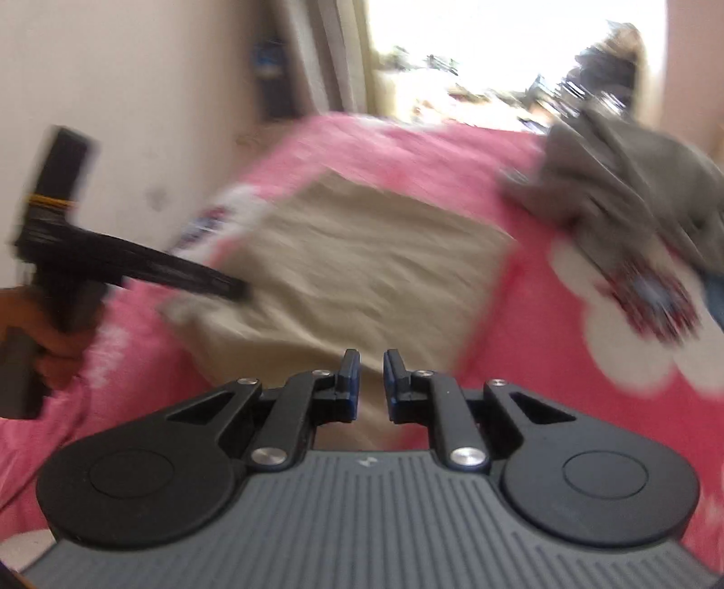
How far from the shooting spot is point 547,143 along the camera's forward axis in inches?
12.83

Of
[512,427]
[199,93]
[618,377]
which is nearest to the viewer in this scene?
[512,427]

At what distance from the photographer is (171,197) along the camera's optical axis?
1076 millimetres

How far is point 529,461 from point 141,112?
4.460 ft

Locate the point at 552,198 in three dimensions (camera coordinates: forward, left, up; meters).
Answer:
(0.330, -0.206, 0.116)

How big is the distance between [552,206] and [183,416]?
39.1 centimetres

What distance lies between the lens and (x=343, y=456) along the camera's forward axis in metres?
0.061

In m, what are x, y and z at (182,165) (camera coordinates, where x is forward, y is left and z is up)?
(1.087, 0.731, 0.527)

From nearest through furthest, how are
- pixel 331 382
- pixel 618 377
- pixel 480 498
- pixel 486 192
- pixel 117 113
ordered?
pixel 480 498 → pixel 331 382 → pixel 618 377 → pixel 486 192 → pixel 117 113

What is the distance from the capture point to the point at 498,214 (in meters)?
0.388

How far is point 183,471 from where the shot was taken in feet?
0.167

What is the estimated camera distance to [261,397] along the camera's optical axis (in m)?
0.087

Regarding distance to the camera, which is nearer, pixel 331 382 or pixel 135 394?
pixel 331 382

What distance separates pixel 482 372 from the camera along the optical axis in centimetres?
22.2

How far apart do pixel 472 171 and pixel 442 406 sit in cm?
49.8

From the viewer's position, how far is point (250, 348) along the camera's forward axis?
19.6 centimetres

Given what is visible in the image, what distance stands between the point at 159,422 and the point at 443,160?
0.575 metres

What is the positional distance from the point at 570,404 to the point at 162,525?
0.228 m

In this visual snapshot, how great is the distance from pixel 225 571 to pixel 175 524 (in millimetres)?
13

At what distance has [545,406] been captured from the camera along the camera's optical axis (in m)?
0.075

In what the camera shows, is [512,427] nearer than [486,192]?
Yes

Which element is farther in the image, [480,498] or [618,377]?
[618,377]

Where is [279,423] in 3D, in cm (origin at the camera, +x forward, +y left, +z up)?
(7.0, 2.0, -2.7)
